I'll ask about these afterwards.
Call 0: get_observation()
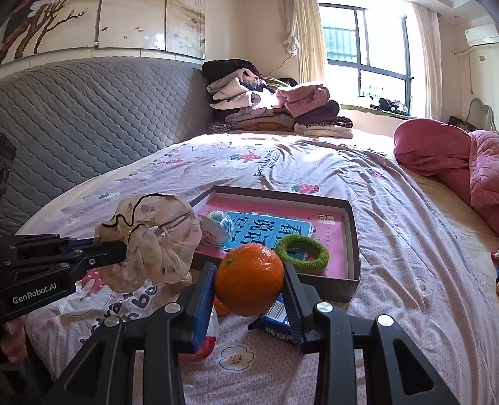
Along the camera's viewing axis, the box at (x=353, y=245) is 0.276 m out.
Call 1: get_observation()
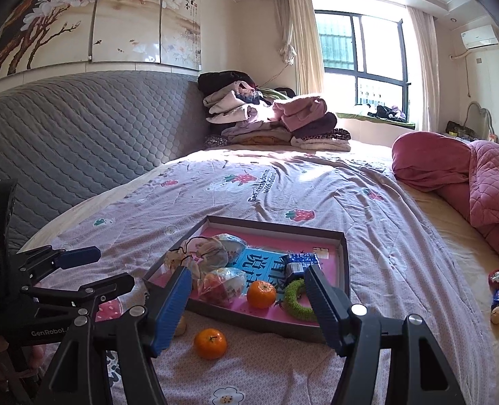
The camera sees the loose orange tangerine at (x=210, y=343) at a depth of 0.190 m.
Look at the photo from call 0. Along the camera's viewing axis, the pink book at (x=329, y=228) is 0.349 m out.
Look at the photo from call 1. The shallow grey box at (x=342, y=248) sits 0.352 m from the camera.
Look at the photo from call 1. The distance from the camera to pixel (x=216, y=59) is 1.891 m.
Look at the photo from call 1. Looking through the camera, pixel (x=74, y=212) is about 0.539 m away.
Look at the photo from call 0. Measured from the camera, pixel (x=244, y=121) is 1.368 m away.
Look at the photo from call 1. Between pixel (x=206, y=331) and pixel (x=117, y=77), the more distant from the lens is pixel (x=117, y=77).
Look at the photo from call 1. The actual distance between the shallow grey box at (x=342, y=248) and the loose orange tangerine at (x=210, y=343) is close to 0.280 m.
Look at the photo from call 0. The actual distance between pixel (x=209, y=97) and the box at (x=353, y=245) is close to 1.497 m.
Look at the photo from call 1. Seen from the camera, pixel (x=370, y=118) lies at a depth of 2.324 m.
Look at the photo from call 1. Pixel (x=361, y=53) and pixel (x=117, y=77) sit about 3.492 m from each other.
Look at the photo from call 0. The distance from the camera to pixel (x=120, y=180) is 0.584 m.
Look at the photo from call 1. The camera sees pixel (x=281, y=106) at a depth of 1.219 m.
